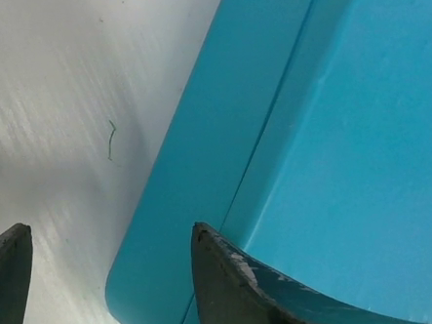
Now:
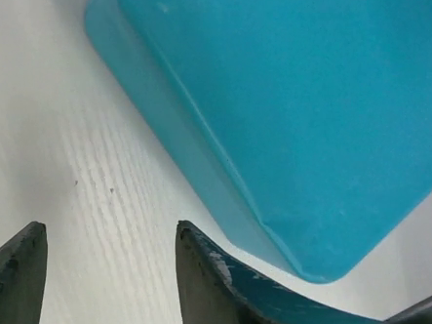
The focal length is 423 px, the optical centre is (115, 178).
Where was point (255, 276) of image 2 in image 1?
on the gripper
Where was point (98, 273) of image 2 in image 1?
out of view
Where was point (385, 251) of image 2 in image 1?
out of view
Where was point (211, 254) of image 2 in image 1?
on the gripper
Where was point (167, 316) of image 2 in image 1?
out of view
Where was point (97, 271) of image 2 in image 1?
out of view
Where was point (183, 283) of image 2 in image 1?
on the gripper
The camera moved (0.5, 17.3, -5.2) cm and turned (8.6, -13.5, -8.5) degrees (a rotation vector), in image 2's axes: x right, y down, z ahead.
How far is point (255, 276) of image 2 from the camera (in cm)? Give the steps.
Match in image 1: it moves with the camera, so can't triangulate
Depth: about 9.4 cm
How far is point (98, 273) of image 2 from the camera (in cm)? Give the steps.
Match in image 1: out of view, so can't triangulate
Depth: about 23.9 cm
